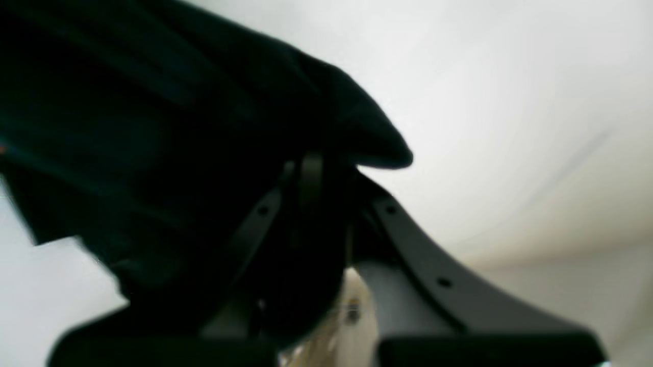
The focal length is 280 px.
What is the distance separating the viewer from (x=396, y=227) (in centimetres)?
7.5

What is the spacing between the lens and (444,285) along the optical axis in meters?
0.06

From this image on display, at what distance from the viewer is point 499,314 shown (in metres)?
0.05

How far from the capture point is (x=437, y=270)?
60 millimetres

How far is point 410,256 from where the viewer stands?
64 millimetres

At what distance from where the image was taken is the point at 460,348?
36mm
